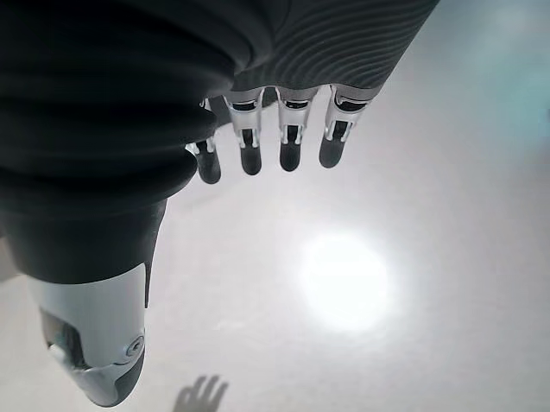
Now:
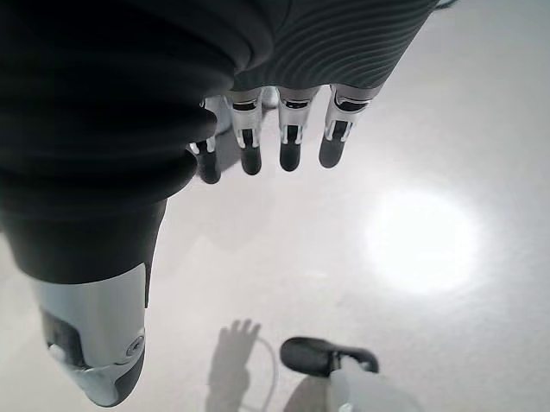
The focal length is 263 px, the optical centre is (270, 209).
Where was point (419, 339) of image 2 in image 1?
[322, 388]
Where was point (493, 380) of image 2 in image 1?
out of view
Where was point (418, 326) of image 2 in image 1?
[320, 373]
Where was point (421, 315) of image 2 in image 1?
[322, 361]
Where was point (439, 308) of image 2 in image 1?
[336, 351]
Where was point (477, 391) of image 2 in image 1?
out of view
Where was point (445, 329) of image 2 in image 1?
[344, 371]
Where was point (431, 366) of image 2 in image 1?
out of view
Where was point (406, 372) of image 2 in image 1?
out of view
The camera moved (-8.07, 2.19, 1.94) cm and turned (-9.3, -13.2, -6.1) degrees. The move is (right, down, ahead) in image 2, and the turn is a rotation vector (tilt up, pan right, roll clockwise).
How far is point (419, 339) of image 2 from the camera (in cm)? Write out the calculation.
Match in image 1: (322, 388)
Lens distortion: small
Without the rotation = (322, 388) rotated by (9.3, 13.2, 6.1) degrees = (364, 347)
Shift in x = 364 - 419 = -55 px
Pixels from centre = 364 - 270 = 94 px
Depth = (focal length * move right - pixels from centre * move ahead) / shift = (263 * (-8.07) - 94 * 1.94) / (-55) = (-2122.41 - 182.36) / (-55) = -2304.77 / (-55) = 41.9 cm
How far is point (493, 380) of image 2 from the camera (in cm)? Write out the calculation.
Match in image 1: out of view, so can't triangulate
Depth ≈ 38.9 cm
